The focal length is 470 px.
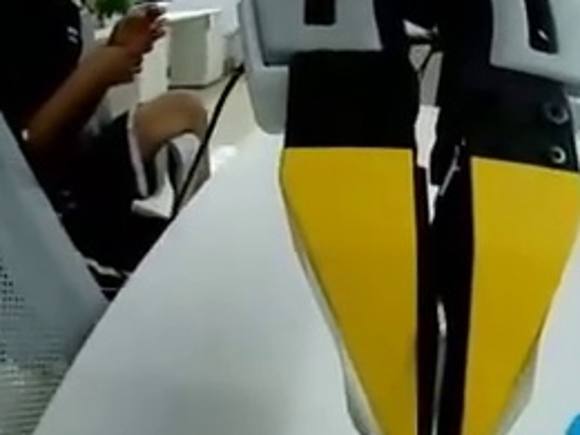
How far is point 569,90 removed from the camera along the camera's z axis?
7.9 centimetres

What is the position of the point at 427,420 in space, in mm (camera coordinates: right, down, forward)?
(20, 30, 62)

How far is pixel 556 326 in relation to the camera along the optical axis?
25.2cm

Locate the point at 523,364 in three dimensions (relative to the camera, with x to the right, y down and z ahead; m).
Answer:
(0.034, 0.021, 0.061)

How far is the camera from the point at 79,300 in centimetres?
27.4

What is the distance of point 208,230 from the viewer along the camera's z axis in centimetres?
36.1

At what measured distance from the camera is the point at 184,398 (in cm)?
21.6

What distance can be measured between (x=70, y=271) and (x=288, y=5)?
0.773ft

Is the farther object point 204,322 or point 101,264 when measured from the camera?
point 101,264

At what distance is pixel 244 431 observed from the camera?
0.20 meters

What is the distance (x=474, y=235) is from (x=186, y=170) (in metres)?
1.00

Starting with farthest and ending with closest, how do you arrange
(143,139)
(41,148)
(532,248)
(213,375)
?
(143,139) > (41,148) > (213,375) > (532,248)

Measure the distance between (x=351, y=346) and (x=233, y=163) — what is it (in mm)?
433

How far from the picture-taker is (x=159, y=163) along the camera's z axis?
3.335 ft

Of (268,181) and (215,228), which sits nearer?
(215,228)

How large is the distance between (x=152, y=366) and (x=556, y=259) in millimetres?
218

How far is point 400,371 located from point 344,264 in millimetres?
17

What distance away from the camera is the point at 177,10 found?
4385mm

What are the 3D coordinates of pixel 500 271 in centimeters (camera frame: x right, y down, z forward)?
(3.1, 0.7, 6.5)

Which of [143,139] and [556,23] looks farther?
[143,139]

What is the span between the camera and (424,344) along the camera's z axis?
0.06 metres

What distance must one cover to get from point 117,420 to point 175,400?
0.03 meters

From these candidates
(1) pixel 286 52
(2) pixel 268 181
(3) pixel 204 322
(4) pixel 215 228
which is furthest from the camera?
(2) pixel 268 181
